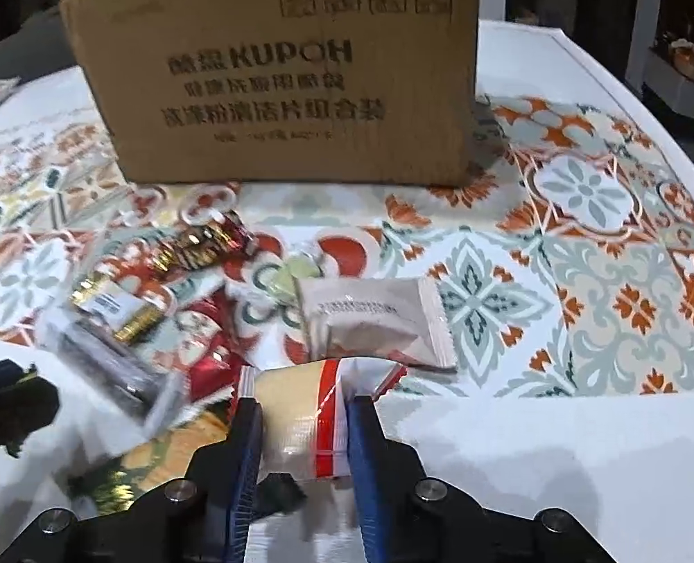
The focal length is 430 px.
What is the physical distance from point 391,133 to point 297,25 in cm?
7.8

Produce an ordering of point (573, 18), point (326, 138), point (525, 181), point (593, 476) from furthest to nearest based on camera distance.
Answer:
point (573, 18), point (525, 181), point (326, 138), point (593, 476)

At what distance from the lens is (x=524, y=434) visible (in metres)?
0.153

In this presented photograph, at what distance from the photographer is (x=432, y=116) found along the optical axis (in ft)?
0.703

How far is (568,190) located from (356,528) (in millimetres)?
235

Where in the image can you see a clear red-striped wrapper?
[298, 406]

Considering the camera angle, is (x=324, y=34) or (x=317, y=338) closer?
(x=317, y=338)

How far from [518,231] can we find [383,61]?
0.117 m

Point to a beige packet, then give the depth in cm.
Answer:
(373, 322), 16.2 cm

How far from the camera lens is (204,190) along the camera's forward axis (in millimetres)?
271

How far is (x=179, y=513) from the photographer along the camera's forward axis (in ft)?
0.214

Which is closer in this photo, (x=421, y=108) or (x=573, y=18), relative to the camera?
(x=421, y=108)

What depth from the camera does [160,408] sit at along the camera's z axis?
16.0 cm

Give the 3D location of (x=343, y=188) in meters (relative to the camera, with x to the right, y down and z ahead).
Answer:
(-0.002, -0.057, 0.259)

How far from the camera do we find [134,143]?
24.9cm

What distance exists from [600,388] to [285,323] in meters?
0.148

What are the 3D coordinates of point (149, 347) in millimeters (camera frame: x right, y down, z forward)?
(-95, 32, 190)

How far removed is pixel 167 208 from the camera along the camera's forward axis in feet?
0.859

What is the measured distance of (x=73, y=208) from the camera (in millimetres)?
278
